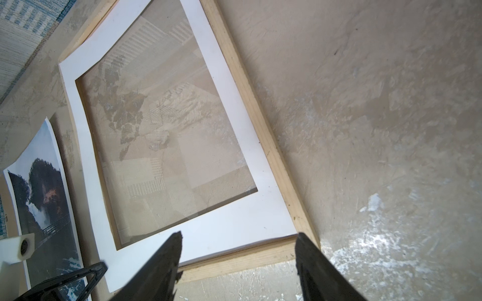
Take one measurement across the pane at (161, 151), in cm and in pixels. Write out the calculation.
Physical size ~ 31.1 cm
Edges: (117, 42), (189, 218)
Size in the image = sqrt((189 - 117)**2 + (218 - 42)**2) = 190 px
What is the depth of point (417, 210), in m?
0.148
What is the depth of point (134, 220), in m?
0.284
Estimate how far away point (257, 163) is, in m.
0.202
